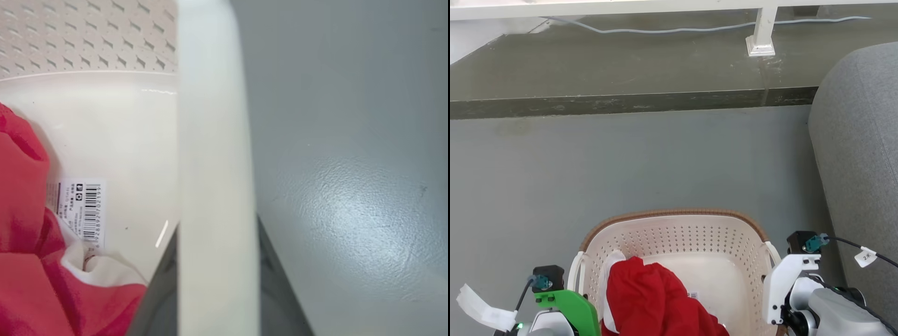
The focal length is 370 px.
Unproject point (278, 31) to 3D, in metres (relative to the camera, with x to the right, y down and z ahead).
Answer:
(0.032, -0.080, 0.225)

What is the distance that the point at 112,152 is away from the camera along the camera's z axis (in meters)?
0.223

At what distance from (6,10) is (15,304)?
0.130 m

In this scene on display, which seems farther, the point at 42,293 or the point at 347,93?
the point at 347,93

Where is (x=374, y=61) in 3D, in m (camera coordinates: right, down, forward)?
(0.083, -0.058, 0.213)

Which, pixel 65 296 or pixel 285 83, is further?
pixel 285 83

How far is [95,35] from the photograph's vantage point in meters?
0.178

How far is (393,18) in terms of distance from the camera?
214 mm

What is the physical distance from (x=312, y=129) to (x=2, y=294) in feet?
0.572

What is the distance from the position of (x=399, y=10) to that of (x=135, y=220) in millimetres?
190

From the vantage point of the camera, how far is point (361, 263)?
0.659ft

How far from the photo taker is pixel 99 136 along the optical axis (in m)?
0.223

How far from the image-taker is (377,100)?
21.0cm

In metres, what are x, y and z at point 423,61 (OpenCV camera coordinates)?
(0.107, -0.057, 0.208)

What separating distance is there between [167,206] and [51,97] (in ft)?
0.315

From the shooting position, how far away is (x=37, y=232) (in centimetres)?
18.8

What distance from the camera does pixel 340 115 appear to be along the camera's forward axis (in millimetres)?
212

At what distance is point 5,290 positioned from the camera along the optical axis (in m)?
0.151

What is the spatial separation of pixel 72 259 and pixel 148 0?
125 millimetres
